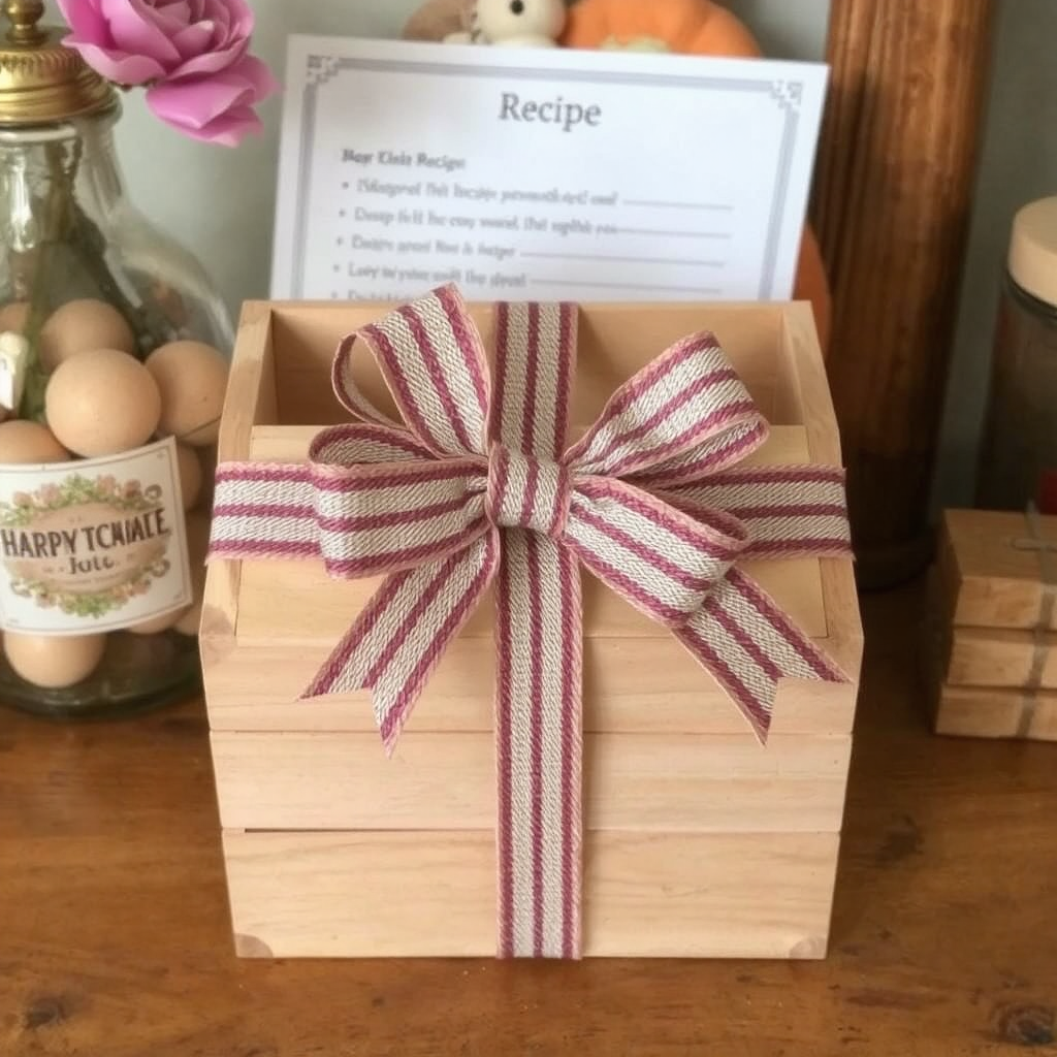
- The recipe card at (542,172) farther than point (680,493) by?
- roughly 5.3 in
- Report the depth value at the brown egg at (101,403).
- roughly 27.8 in
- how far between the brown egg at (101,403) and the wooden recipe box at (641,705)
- roughly 7.8 in
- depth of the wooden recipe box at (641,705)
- roughly 25.0 in
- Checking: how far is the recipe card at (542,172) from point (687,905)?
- roughly 10.0 in
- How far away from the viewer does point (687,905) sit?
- roughly 26.5 in
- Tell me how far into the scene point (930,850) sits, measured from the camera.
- roughly 28.8 in
